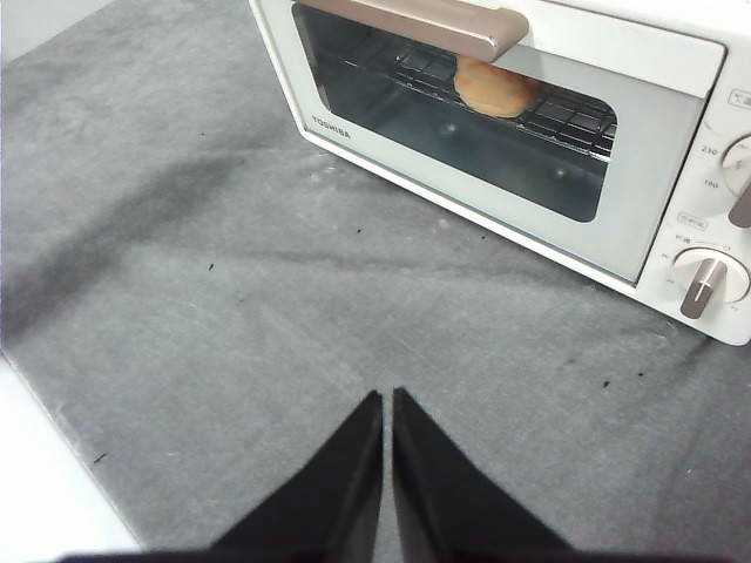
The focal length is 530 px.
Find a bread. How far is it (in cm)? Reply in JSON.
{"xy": [501, 96], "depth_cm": 31.0}
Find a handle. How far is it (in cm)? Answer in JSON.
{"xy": [462, 28], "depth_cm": 22.9}
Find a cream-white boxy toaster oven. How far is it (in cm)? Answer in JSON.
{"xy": [608, 163], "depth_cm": 27.2}
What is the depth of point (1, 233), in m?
0.501
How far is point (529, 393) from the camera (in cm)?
33.5
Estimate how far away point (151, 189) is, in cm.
50.2
